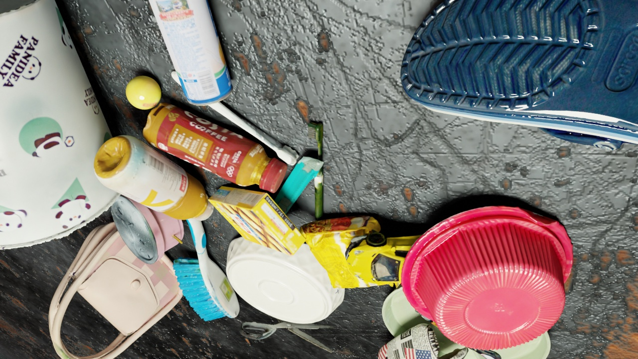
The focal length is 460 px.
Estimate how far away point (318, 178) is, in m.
0.569
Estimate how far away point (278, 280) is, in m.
0.715
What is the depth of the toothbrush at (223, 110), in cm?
54.8
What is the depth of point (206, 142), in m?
0.536
